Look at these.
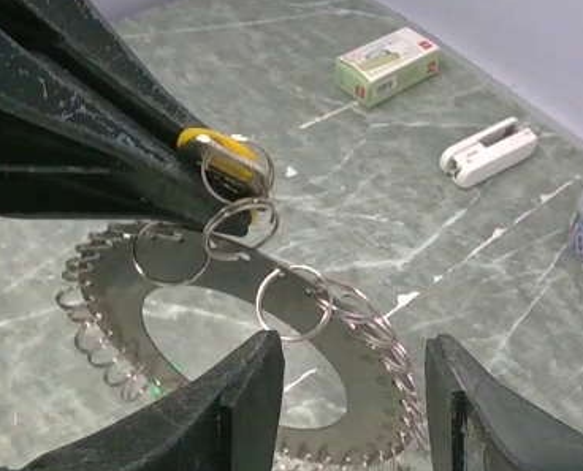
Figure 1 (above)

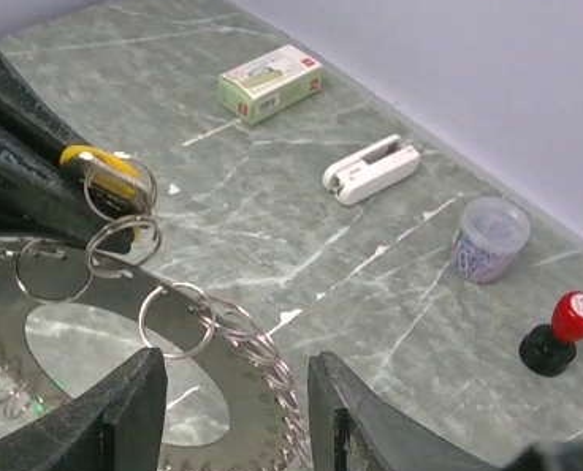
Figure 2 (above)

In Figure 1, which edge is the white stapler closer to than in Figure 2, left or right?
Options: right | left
right
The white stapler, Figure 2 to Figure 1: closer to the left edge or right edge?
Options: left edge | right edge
right edge
